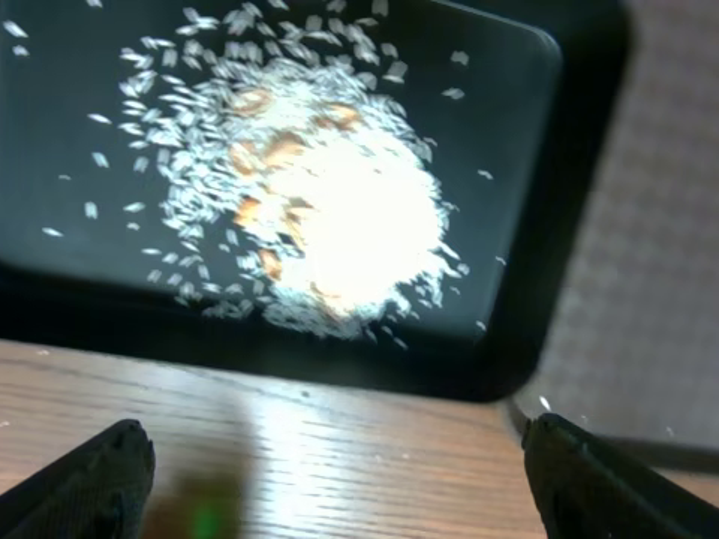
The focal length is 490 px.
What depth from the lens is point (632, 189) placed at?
261mm

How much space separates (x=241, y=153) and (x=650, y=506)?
0.197 metres

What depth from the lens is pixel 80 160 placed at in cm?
20.7

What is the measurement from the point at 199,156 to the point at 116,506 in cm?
16.7

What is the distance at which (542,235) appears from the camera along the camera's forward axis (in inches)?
9.56

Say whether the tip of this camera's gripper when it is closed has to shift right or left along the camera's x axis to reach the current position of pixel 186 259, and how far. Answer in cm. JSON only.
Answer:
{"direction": "left", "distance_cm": 7.5}

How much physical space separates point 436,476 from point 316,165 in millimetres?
187

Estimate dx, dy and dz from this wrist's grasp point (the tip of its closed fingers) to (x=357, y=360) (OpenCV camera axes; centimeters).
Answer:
(0.5, 1.1, 14.8)

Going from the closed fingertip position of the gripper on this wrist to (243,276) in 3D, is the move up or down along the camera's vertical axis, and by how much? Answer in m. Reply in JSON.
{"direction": "up", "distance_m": 0.031}

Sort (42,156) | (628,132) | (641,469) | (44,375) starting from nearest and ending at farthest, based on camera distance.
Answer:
1. (641,469)
2. (42,156)
3. (44,375)
4. (628,132)

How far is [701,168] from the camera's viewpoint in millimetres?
266

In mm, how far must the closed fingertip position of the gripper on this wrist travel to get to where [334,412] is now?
170

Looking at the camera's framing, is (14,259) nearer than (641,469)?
No

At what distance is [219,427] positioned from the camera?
0.818 ft

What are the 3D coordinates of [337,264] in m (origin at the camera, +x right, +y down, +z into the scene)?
(-0.011, -0.003, 0.238)

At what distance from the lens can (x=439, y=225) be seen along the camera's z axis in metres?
0.245

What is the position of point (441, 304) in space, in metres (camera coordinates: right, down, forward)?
(0.042, 0.018, 0.256)

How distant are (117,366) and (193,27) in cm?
16.2

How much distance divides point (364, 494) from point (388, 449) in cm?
3.1

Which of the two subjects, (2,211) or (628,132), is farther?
(628,132)

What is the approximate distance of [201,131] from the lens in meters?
0.214

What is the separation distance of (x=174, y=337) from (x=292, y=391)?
69mm

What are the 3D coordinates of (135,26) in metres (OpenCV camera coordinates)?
(-0.095, -0.103, 0.200)

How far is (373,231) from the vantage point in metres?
0.238

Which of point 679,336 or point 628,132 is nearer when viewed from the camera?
point 628,132

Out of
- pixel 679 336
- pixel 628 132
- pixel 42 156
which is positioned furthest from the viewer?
pixel 679 336

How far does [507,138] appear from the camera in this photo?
9.55 inches
